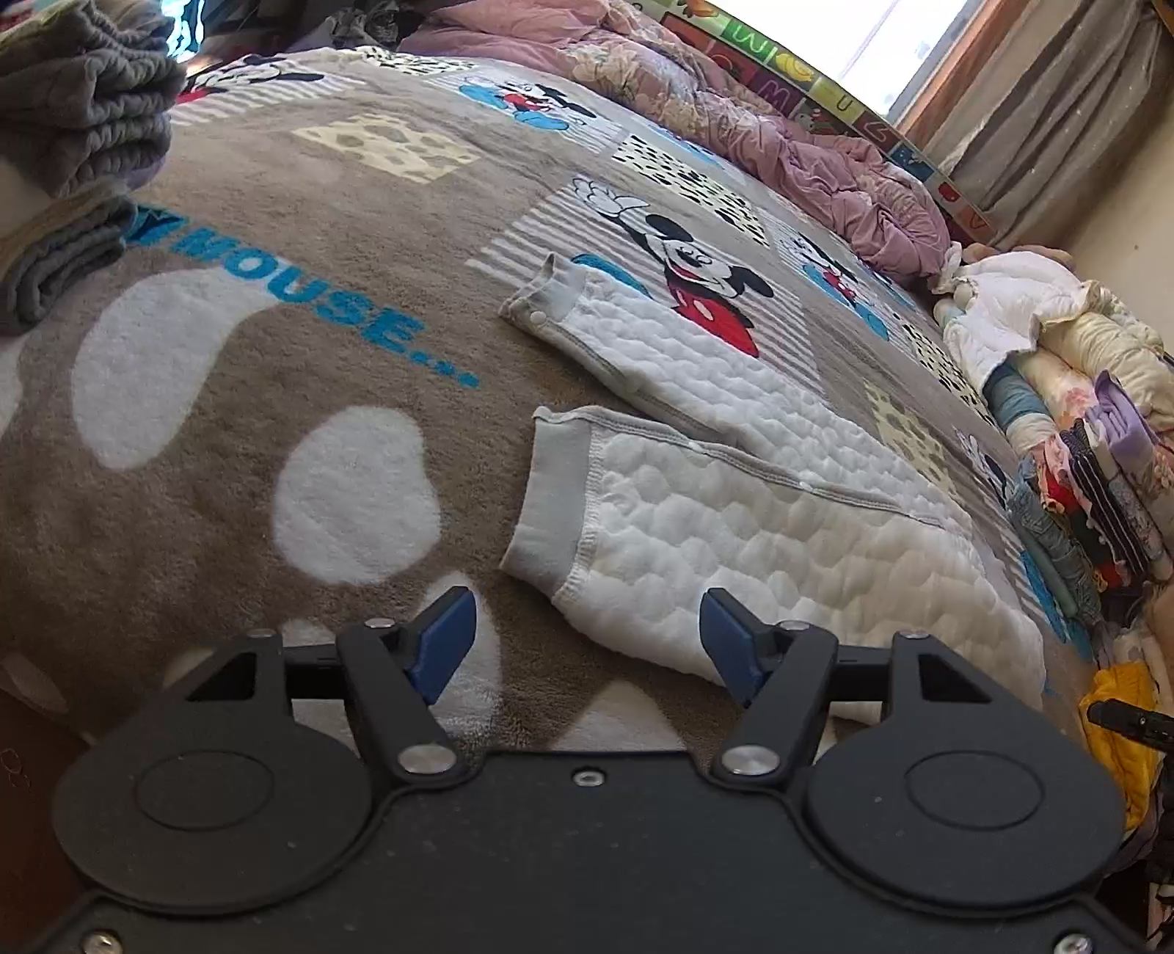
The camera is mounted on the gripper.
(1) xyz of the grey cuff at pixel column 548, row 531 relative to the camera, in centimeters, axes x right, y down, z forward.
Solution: (-1.5, 2.2, 20.2)
